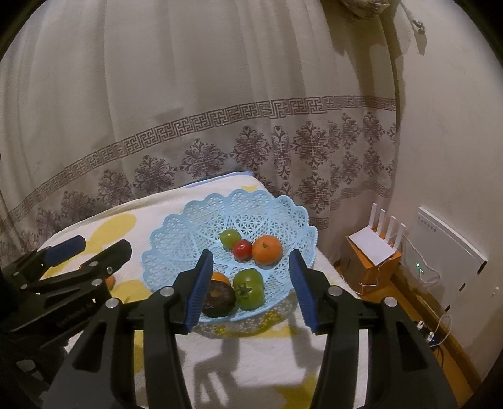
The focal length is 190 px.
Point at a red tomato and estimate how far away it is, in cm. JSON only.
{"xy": [241, 250], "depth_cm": 24.6}
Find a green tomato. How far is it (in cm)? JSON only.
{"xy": [229, 236], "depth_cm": 26.5}
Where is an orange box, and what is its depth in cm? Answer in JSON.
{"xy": [358, 270], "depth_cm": 76.2}
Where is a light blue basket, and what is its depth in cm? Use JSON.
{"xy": [177, 244], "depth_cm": 26.5}
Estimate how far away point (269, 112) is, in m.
0.448
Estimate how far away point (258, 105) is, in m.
0.509
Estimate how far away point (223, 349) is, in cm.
15.3
